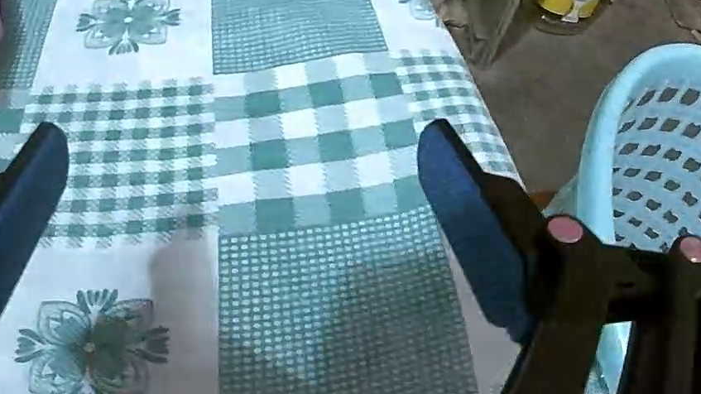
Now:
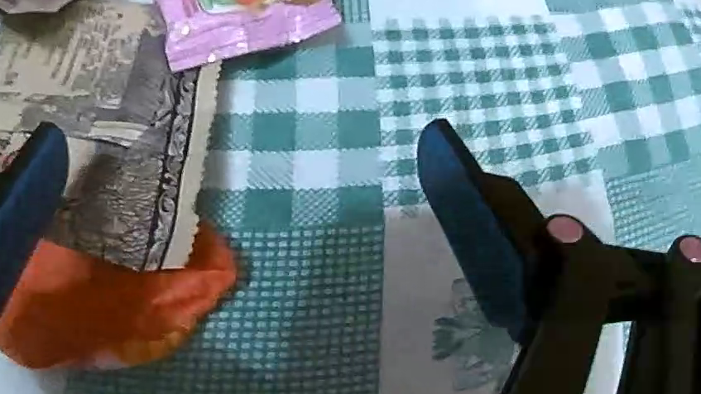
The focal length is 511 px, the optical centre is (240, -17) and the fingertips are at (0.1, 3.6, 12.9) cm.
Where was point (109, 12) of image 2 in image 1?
out of view
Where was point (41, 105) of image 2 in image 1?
out of view
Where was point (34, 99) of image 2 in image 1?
out of view
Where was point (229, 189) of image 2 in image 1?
out of view
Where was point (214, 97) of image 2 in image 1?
out of view
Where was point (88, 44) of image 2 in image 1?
out of view
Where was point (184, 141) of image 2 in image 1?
out of view
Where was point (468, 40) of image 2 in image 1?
[112, 102]
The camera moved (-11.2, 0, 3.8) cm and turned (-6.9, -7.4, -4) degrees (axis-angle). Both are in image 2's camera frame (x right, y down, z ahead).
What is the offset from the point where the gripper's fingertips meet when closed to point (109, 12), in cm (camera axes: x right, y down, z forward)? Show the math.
Match in image 1: out of view, so can't triangulate
Estimated depth ≈ 17.3 cm
Right of the camera = (x - centre x) × depth / focal length = (109 - 240) × 17.3 / 511 = -4.4 cm
Down from the camera = (y - centre y) × depth / focal length = (12 - (-17)) × 17.3 / 511 = 1.0 cm
Offset = (right, down, depth) - fingertips = (-4.4, 1.0, 17.3) - (0.1, 3.6, 12.9) = (-4.5, -2.6, 4.4) cm
Is that point where the fingertips would close? no
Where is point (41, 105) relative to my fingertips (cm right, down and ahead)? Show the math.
Match in image 1: out of view, so can't triangulate
Estimated depth ≈ 14.2 cm
Right of the camera ≈ -6.0 cm
Down from the camera ≈ 3.6 cm
Offset = (right, down, depth) - fingertips = (-6.0, 3.6, 14.2) - (0.1, 3.6, 12.9) = (-6.1, 0.0, 1.3) cm
Is that point where the fingertips would close? no
